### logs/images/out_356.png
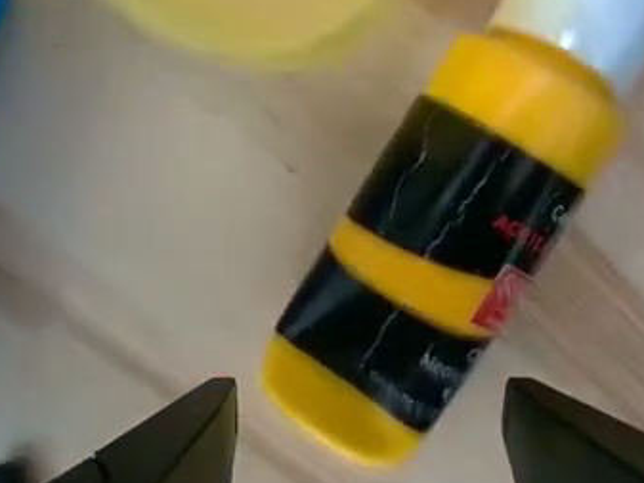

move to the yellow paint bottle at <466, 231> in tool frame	Right: 0.6 inches / up: 1.2 inches / forward: 0.2 inches
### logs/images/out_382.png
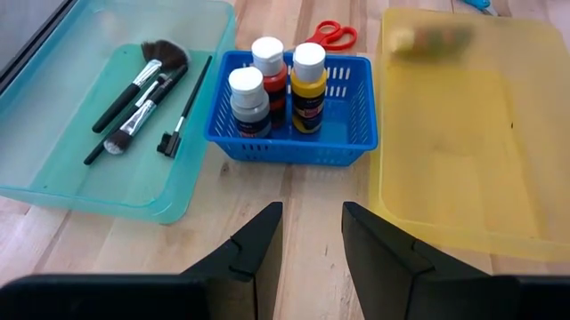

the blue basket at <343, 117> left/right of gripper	Right
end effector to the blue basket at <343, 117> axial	9.2 inches
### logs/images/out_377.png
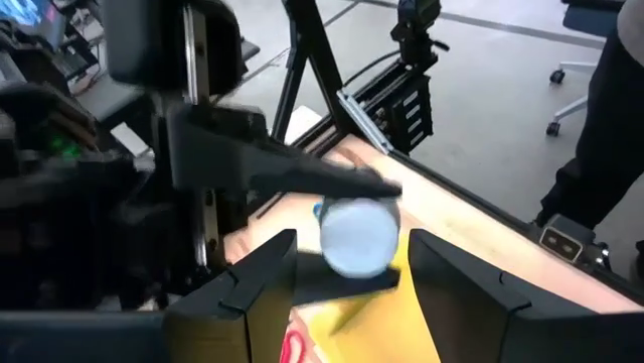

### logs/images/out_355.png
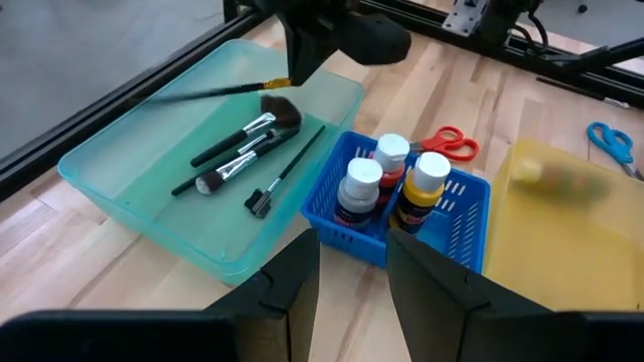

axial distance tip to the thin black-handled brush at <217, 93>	13.2 inches
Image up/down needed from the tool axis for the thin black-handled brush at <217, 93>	Up
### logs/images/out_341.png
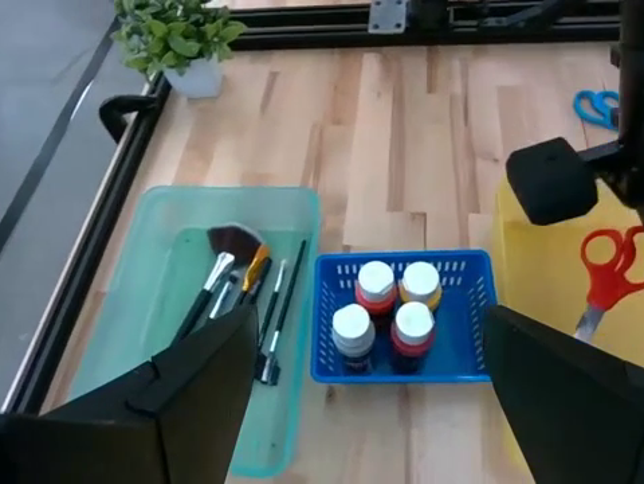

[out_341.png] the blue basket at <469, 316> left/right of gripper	Right
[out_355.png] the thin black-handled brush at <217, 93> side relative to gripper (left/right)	Left
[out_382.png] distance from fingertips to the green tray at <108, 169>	10.9 inches
